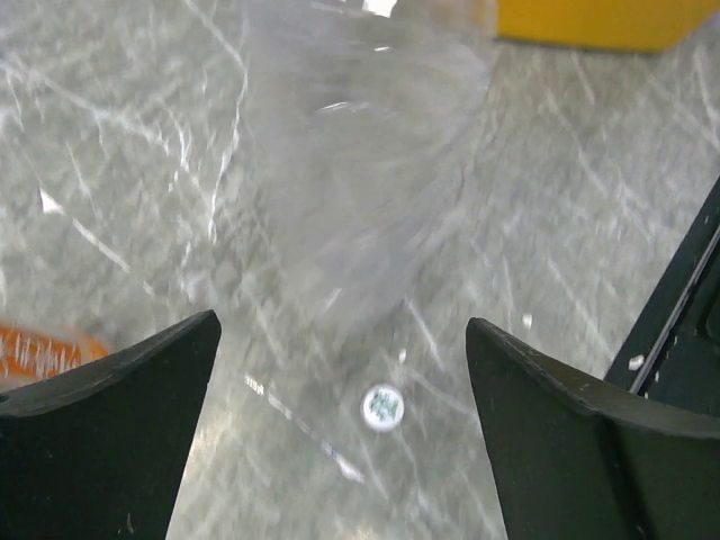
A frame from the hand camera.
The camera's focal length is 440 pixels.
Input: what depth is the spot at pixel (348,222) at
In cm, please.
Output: 36
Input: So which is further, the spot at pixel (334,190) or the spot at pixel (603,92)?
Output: spot at pixel (603,92)
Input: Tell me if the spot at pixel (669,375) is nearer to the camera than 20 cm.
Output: No
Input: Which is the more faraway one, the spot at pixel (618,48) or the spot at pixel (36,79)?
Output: spot at pixel (618,48)
